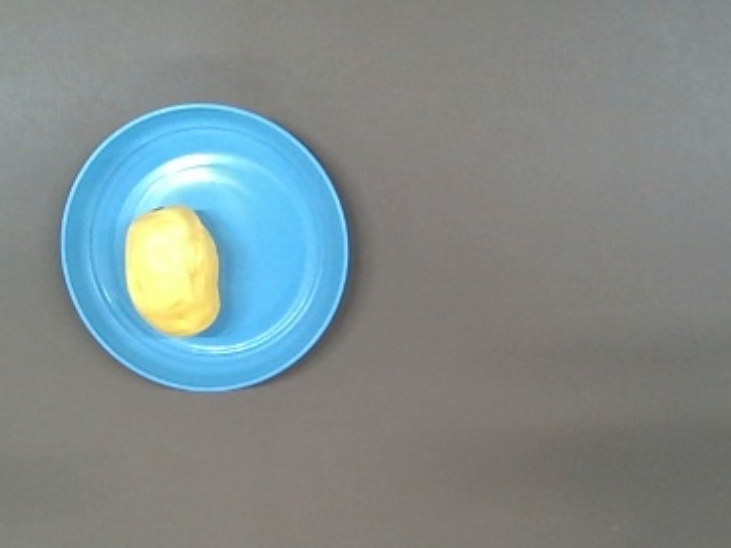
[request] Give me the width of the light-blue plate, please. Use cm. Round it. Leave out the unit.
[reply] 20
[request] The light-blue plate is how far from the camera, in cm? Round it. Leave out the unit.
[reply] 54
